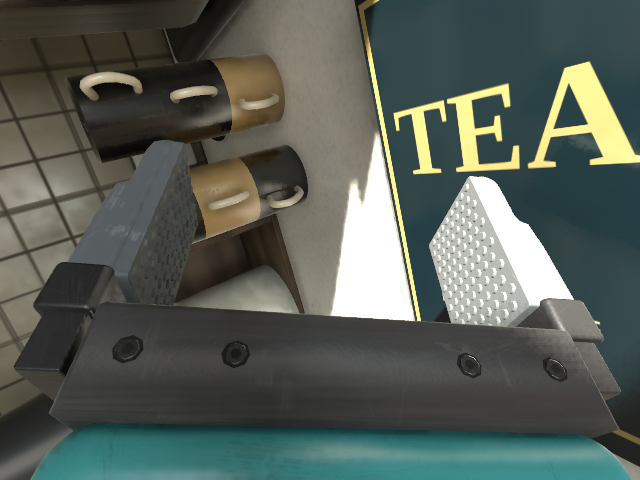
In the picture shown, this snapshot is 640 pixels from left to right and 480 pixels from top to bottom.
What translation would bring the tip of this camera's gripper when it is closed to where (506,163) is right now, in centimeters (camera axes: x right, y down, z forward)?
(7.6, -1.8, 1.7)

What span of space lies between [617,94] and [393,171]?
10.6 centimetres

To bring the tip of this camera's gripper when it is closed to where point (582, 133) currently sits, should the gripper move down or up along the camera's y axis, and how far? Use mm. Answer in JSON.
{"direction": "up", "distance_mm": 22}

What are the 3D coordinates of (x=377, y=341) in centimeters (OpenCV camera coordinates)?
(1.1, 1.9, 6.7)

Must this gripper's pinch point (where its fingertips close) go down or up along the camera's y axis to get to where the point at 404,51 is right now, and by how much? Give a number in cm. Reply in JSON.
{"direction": "up", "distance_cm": 7.6}

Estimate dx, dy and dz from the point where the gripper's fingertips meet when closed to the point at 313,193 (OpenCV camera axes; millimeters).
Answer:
(-8, -28, 192)

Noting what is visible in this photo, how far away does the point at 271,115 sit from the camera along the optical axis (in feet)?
1.015

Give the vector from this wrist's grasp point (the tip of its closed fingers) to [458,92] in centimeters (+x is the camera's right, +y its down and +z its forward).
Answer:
(5.9, -5.0, 2.3)

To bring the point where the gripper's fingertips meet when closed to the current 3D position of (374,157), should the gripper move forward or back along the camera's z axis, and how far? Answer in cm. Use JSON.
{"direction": "forward", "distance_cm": 10.8}

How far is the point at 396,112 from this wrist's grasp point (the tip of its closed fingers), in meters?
0.086

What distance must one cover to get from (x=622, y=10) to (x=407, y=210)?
12.0 cm

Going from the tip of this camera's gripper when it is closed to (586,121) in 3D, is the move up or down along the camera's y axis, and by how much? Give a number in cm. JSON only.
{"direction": "up", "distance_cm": 2.6}

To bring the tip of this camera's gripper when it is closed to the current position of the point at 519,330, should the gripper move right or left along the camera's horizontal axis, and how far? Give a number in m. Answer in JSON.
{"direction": "right", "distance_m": 0.040}

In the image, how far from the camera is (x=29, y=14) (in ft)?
0.725

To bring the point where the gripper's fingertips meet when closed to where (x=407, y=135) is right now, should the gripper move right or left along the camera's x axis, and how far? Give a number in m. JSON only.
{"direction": "right", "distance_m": 0.044}

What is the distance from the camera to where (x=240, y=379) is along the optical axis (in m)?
0.058

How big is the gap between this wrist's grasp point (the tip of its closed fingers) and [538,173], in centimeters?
8.5

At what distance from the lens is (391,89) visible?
0.601ft

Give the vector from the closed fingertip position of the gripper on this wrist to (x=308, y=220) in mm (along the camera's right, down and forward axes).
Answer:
(-13, -5, 219)

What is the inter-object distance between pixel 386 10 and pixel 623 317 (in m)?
0.165
